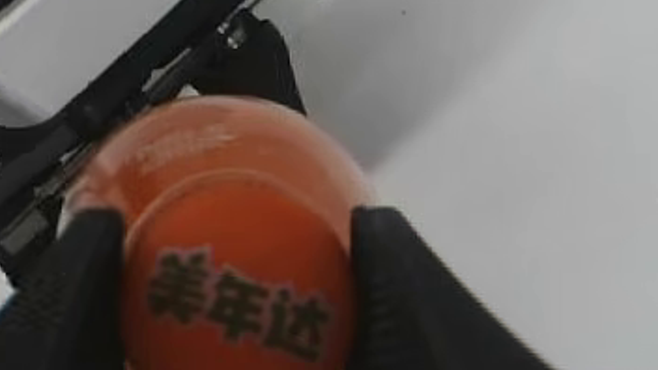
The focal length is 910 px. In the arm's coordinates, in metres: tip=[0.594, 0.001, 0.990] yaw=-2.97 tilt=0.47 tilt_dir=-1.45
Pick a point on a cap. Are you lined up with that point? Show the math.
Cap: at (240, 313)
Spot straight below the gripper: (242, 286)
Offset right in the image: about 0.000 m
Offset up in the image: about -0.001 m
Image right, in the arm's axes = (cos(yaw), sin(yaw)) = (cos(-2.97), sin(-2.97)) = (-0.985, -0.171)
Image up, in the arm's axes = (-sin(yaw), cos(yaw)) = (0.171, -0.985)
Move = offset right * image right + offset up * image up = 0.000 * (-0.985, -0.171) + (-0.001) * (0.171, -0.985) = (0.000, 0.001) m
Target = tip + move = (0.594, 0.001) + (0.000, 0.001) = (0.594, 0.002) m
Length of the move = sqrt(0.000^2 + 0.001^2) = 0.001 m
Lined up (within 0.02 m)? 0.001 < 0.02, so yes
